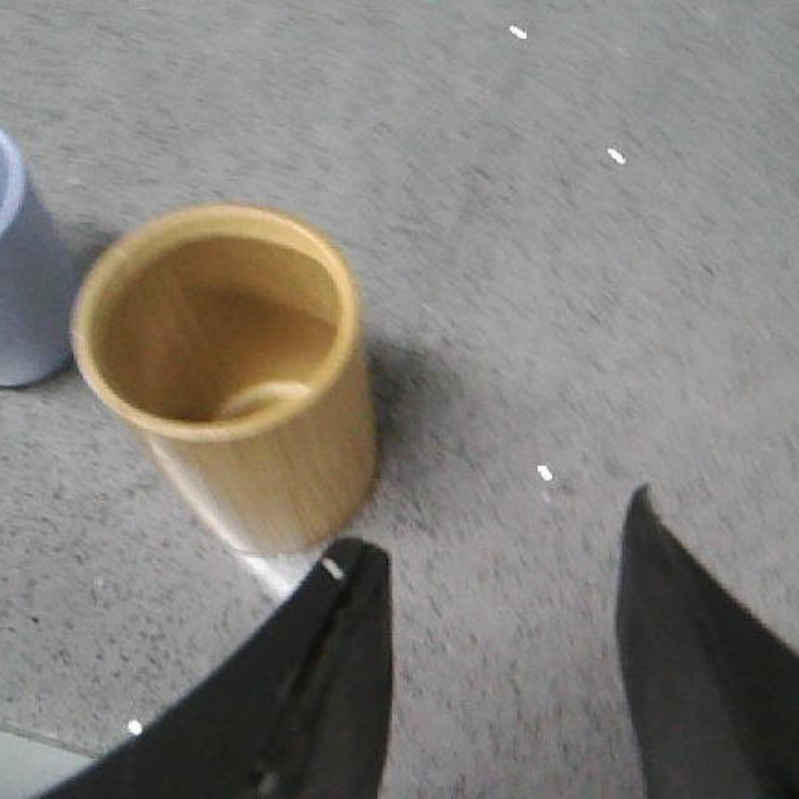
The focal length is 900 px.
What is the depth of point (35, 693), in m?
0.34
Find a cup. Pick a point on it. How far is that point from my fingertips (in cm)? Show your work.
Where the fingertips would meet: pixel (505, 599), depth ≈ 11.7 cm
Cup: pixel (216, 330), depth ≈ 33.9 cm
Ahead = object depth - fingertip depth = 33.9 - 11.7 = 22.2 cm
Right of the fingertips ≈ -10.2 cm
Down from the fingertips ≈ -3.9 cm
Distance = sqrt(ahead^2 + right^2 + down^2) = sqrt(22.2^2 + (-10.2)^2 + (-3.9)^2) = 24.7 cm
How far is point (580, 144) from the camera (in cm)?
47.4
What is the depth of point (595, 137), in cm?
47.7
